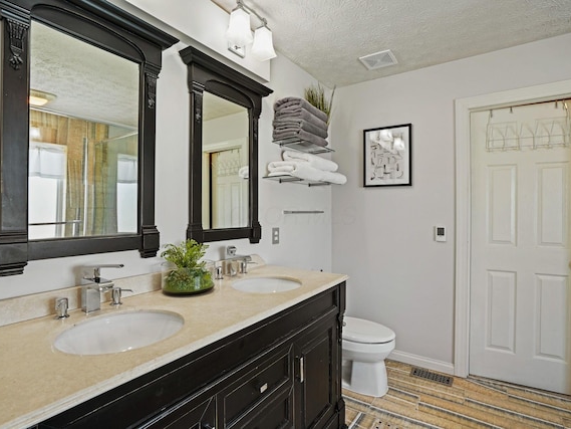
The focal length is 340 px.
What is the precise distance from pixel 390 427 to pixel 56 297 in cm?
179

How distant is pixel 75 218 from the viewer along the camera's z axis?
50.5 inches

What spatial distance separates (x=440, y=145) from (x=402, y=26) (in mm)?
898

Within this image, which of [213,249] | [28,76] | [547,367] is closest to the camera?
[28,76]

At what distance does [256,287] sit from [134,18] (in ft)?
4.47

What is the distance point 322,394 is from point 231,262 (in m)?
0.81

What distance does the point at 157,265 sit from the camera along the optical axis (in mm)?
1548

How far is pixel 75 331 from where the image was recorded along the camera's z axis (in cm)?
112

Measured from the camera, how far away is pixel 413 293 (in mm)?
2594

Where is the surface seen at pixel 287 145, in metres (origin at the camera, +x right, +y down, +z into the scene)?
(0.02, -0.48, 2.35)

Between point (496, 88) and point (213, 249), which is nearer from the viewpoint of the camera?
point (213, 249)

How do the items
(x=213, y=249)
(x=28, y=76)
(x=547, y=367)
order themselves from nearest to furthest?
(x=28, y=76) → (x=213, y=249) → (x=547, y=367)

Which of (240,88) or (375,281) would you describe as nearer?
(240,88)

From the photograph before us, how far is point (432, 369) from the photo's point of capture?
251cm

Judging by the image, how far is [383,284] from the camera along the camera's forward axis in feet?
8.93

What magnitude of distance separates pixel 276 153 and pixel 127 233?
117 cm

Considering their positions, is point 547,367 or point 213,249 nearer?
point 213,249

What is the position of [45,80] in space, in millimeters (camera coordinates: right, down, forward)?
(-848, -473, 1220)

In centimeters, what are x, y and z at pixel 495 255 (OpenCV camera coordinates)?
(150, 29, 240)

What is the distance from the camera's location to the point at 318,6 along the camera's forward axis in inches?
70.6

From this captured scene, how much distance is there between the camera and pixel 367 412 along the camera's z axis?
2.04m

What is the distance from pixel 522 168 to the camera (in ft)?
7.55

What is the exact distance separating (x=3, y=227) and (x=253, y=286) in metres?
1.10
